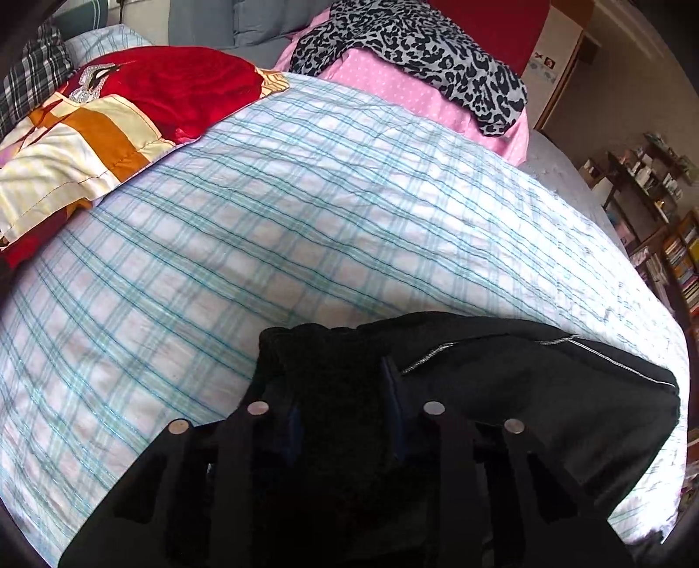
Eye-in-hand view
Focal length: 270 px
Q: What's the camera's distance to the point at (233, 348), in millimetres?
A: approx. 132 mm
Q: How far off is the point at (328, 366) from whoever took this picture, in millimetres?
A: approx. 108 mm
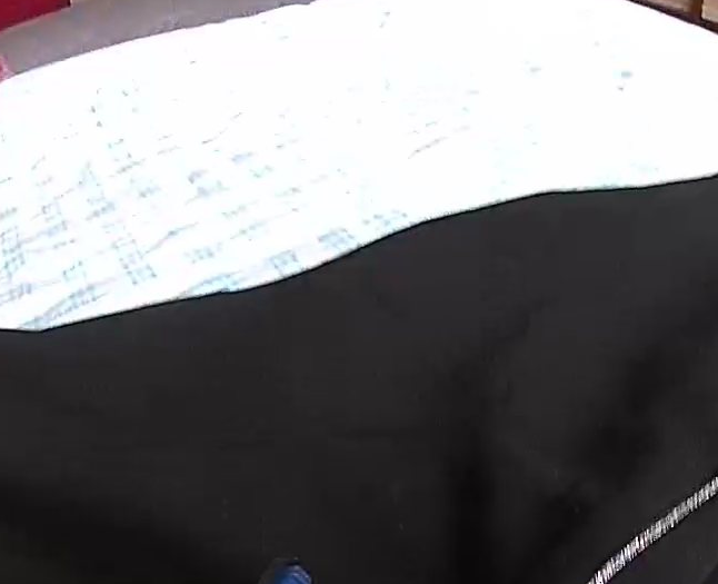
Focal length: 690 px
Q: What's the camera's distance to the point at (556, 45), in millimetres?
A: approx. 635 mm
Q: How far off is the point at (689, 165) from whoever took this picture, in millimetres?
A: approx. 407 mm
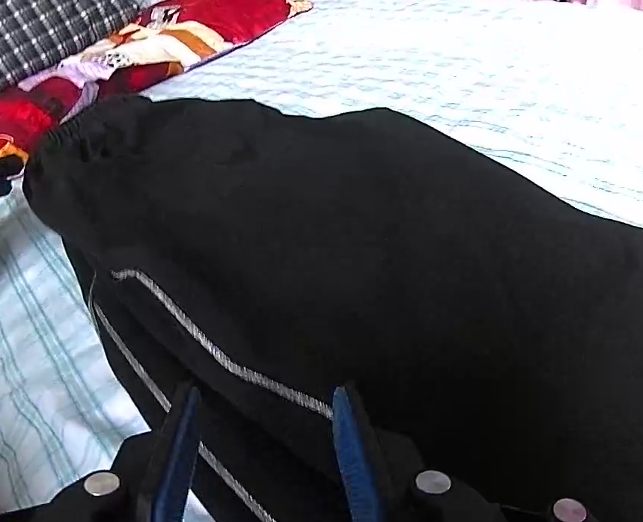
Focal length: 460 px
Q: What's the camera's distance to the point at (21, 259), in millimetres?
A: approx. 341 mm
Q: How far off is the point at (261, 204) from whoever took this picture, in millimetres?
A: approx. 271 mm
